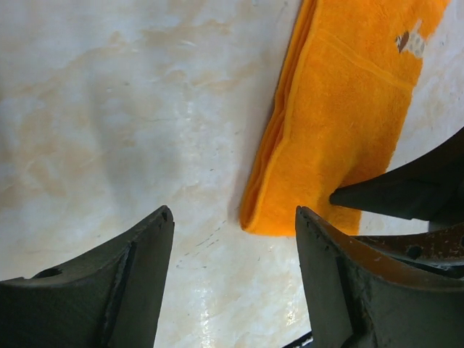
Q1. Camera distance of the towel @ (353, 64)? Answer in centimetres.
A1. 23.3 centimeters

Q2. Need to know: does aligning with the towel require a leftward move of the jaws? (Y/N)
A2. N

